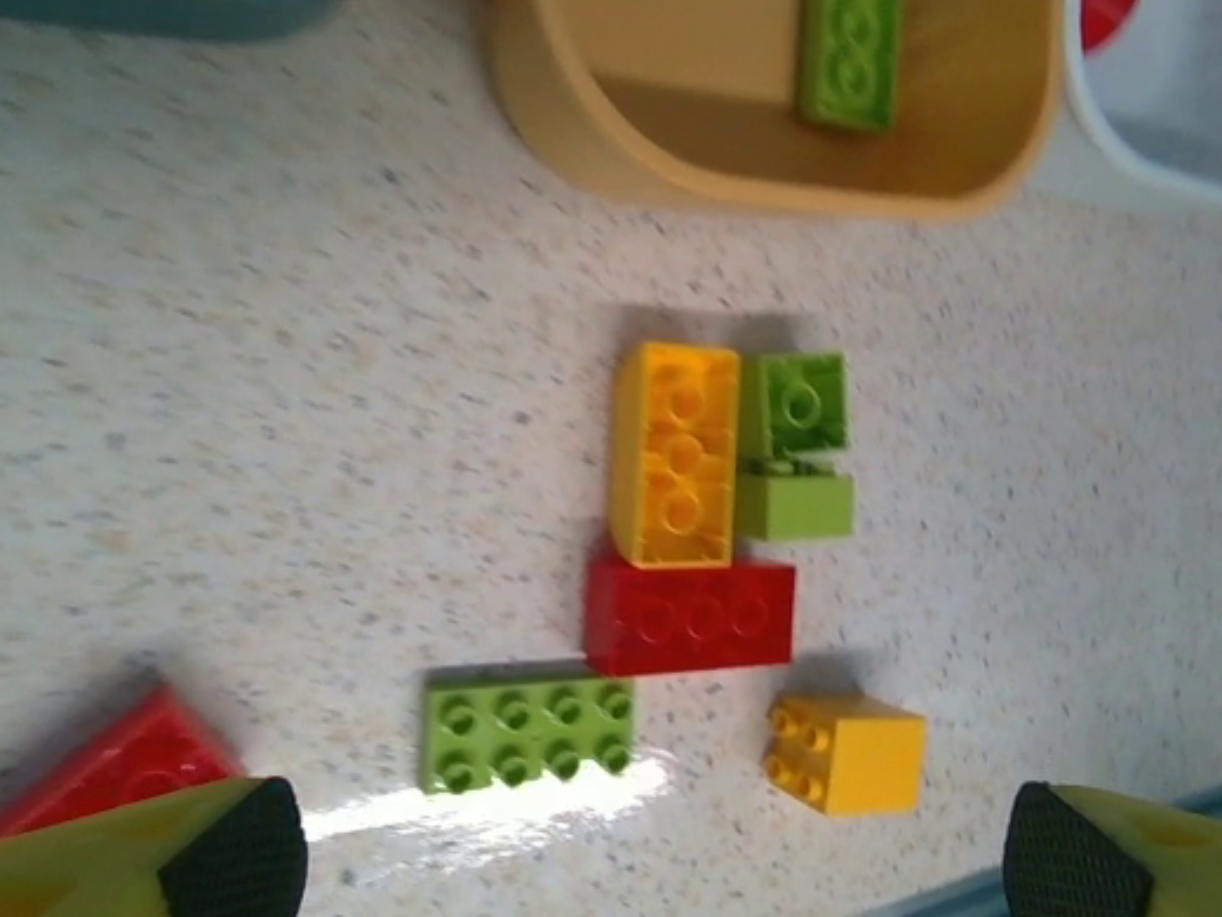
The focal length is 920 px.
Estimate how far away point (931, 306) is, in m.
0.334
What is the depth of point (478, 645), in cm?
26.5
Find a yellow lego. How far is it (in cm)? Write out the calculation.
Position in the image: (675, 389)
Edges: (669, 568), (679, 347)
Size in the image = sqrt((679 - 669)^2 + (568 - 347)^2) = 221 px
True size ≈ 6.4 cm
Distance from the camera = focal length * true size / size in the image = 920 * 6.4 / 221 = 26.6 cm
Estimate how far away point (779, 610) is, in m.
0.285
